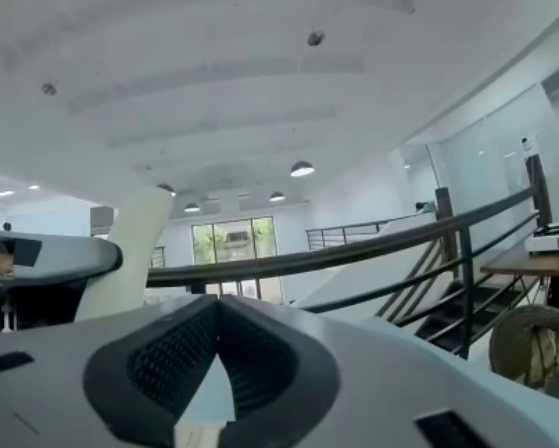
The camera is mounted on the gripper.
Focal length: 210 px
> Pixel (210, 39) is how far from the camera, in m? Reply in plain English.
The distance from the camera to pixel (210, 39) is 2.069 m.
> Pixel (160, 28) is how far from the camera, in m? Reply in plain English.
The distance from the camera to pixel (160, 28) is 1.594 m.
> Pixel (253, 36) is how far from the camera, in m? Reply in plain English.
The distance from the camera to pixel (253, 36) is 2.235 m.
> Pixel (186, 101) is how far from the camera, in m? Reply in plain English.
The distance from the camera to pixel (186, 101) is 3.129 m.
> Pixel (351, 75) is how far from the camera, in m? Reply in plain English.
The distance from the camera to pixel (351, 75) is 3.453 m.
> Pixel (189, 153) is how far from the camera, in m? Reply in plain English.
The distance from the camera to pixel (189, 153) is 4.774 m.
